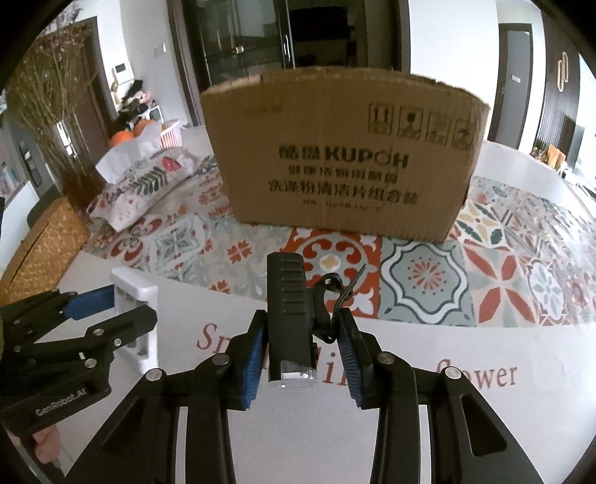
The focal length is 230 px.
If I'm looking through this camera, how far away is the spot at pixel column 151, row 203?
A. 505 millimeters
B. 301 millimeters
C. 1420 millimeters
D. 847 millimeters
=> B
Give the depth of the patterned mat seen at column 428, row 279 relative to the camera.
A. 370 millimeters
B. 183 millimeters
C. 748 millimeters
=> B
Range to the black bike light seen at column 288, row 320?
A. 463 millimeters
B. 47 millimeters
C. 101 millimeters
D. 217 millimeters
=> C
The spot at pixel column 286, row 226 or the spot at pixel column 281, row 416: which one is nearer the camera?
A. the spot at pixel column 281, row 416
B. the spot at pixel column 286, row 226
=> A
Depth reading at the spot at pixel column 170, row 370?
A. 148 millimeters
B. 31 millimeters
C. 68 millimeters
=> A
